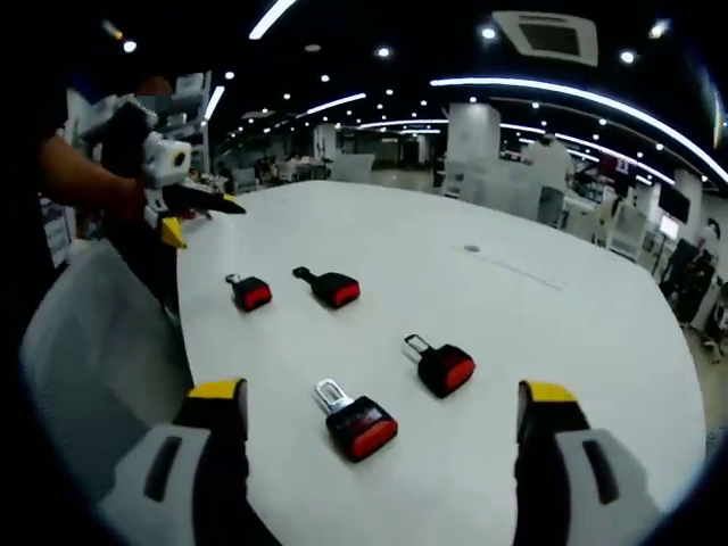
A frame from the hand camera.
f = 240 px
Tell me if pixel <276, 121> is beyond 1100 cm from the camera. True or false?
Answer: false
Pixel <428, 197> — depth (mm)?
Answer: 1164 mm
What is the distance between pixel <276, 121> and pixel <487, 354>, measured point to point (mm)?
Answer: 7430 mm
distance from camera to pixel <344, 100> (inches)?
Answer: 187.5 in
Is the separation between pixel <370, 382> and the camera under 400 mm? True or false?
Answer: true
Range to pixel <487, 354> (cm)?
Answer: 27.0 cm
